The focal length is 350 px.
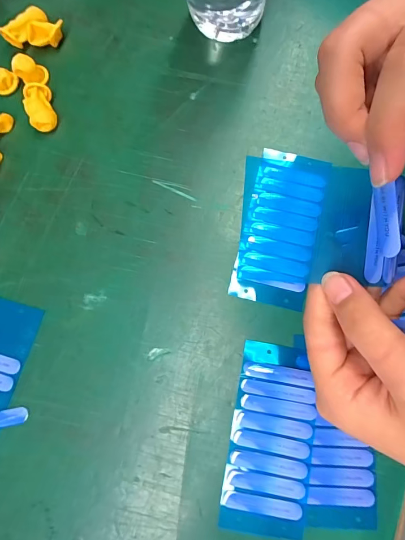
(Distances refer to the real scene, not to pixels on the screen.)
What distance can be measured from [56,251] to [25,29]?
184 mm

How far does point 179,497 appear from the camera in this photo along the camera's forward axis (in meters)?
0.251

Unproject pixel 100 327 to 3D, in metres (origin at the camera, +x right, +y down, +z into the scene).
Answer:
(-0.073, 0.041, 0.272)

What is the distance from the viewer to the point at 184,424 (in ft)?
0.841

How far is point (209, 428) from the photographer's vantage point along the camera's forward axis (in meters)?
0.254

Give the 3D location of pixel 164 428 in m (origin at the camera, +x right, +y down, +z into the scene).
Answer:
(-0.025, 0.108, 0.257)

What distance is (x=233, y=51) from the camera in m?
0.287

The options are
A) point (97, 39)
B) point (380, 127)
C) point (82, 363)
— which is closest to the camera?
point (380, 127)

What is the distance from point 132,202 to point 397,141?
207 mm

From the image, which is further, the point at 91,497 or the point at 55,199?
the point at 55,199

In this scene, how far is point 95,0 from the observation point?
1.011 feet

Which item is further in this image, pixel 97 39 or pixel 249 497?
pixel 97 39

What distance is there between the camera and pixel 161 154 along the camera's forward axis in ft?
0.931

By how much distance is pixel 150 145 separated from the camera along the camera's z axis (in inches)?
11.24

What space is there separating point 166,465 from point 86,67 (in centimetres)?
31.7

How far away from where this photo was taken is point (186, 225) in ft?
0.900

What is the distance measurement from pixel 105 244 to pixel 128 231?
0.78 inches

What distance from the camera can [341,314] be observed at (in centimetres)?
15.1

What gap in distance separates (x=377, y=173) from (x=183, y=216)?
0.172 m

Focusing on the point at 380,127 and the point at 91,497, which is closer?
the point at 380,127

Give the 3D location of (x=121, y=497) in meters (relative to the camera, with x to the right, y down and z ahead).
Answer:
(-0.052, 0.150, 0.255)

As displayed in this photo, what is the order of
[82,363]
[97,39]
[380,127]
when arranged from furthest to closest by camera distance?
[97,39]
[82,363]
[380,127]

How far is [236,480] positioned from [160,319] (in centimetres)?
11.9
